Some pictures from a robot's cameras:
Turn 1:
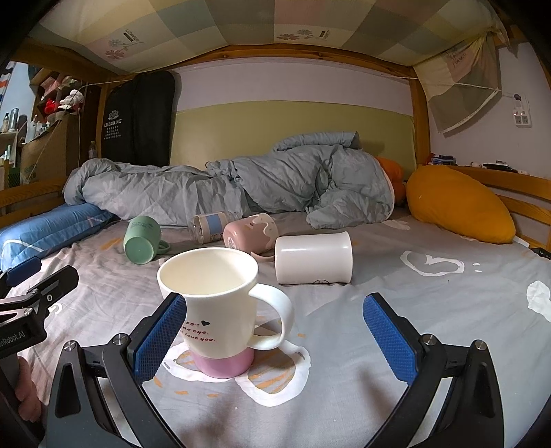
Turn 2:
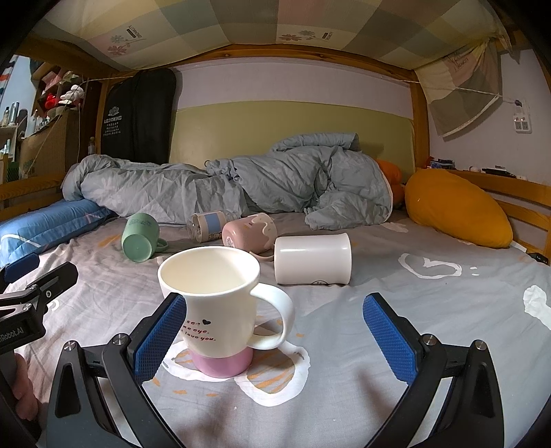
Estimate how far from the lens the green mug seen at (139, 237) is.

37.2 centimetres

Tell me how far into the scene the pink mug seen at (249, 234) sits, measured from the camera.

40.5 centimetres

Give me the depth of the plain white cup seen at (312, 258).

29.5 centimetres

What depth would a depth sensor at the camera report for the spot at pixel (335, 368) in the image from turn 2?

15.8 centimetres

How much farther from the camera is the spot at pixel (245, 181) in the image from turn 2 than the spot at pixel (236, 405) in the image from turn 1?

60.8 centimetres

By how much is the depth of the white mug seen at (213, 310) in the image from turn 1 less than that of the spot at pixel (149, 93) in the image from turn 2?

70.6 centimetres

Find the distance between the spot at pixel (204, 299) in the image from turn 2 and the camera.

12.0 centimetres

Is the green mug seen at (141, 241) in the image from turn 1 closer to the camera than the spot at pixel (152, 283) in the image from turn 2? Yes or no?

no

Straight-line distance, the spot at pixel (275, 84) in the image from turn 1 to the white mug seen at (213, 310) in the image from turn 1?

117.2 centimetres

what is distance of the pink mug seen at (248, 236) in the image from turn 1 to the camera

40.3 centimetres

